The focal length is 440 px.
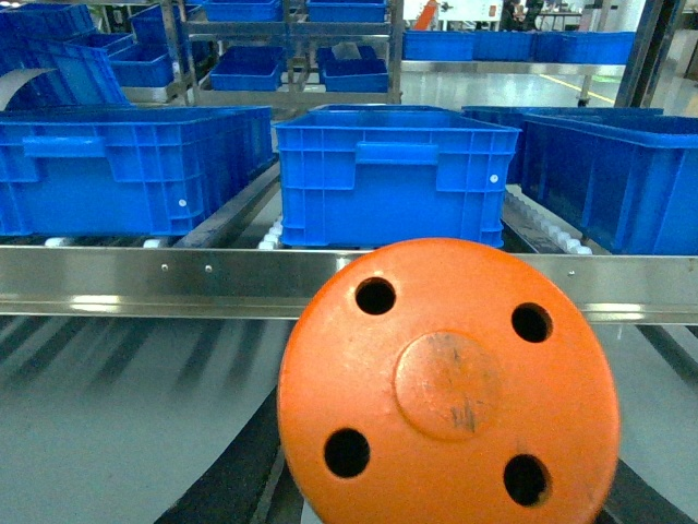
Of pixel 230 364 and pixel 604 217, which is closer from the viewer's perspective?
pixel 604 217

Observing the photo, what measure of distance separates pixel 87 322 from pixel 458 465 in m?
1.17

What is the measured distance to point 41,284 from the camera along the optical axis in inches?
22.53

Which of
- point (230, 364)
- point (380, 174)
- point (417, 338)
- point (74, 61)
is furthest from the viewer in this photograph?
point (74, 61)

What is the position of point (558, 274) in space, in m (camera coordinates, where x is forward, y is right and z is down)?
(0.569, 0.265, 0.005)

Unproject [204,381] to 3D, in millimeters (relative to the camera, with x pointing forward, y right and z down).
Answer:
(876, -307, 223)

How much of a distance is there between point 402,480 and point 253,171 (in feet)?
3.67

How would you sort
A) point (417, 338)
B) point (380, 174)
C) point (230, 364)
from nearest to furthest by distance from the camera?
1. point (417, 338)
2. point (380, 174)
3. point (230, 364)

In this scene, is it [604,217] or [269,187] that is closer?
[604,217]

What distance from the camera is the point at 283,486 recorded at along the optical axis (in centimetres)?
7.7

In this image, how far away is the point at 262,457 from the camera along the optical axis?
7.5 centimetres

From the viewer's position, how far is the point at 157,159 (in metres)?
0.60

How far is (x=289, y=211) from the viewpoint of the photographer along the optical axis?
59.2 centimetres

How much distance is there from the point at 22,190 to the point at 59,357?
0.47 metres

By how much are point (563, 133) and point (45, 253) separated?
81.7 centimetres

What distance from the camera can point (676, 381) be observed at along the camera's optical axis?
0.91m

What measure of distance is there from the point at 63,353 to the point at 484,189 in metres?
0.93

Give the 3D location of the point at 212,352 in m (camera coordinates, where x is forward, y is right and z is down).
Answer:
(0.951, -0.316, 0.177)

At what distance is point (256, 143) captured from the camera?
119.2 cm

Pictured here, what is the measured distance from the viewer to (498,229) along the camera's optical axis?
606mm

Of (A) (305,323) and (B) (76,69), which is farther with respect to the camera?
(B) (76,69)

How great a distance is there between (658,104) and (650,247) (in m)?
0.80

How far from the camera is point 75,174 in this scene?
1.986 ft
